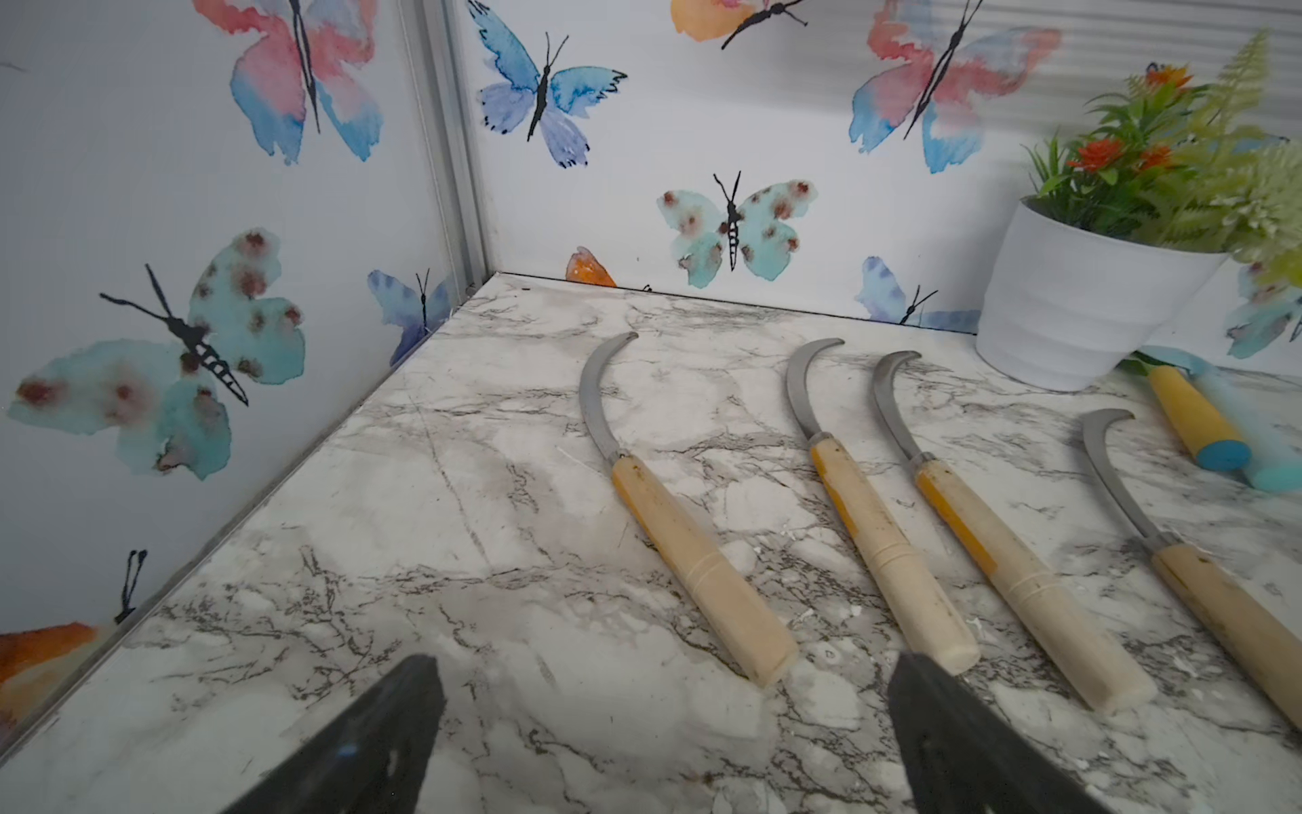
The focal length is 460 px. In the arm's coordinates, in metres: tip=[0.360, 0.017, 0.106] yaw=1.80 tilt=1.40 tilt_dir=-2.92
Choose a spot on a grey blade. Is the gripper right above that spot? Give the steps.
Grey blade: at (797, 365)
Where the gripper would land: below the picture
Offset right in the picture ~ 0.115 m
Offset up in the picture ~ 0.260 m
Picture right, in the arm's axes = (cos(yaw), sin(yaw)) = (cos(1.80), sin(1.80)) = (-0.227, 0.974)
Picture up, in the arm's axes = (-sin(yaw), cos(yaw)) = (-0.974, -0.227)
Move = offset right * picture right + offset up * picture up = 0.115 * (-0.227, 0.974) + 0.260 * (-0.974, -0.227) = (-0.279, 0.053) m
New position = tip + move = (0.360, 0.017) + (-0.279, 0.053) = (0.081, 0.070) m
Distance to move = sqrt((-0.279)**2 + 0.053**2) = 0.284 m
Lined up (within 0.02 m)? 0.284 >= 0.02, so no
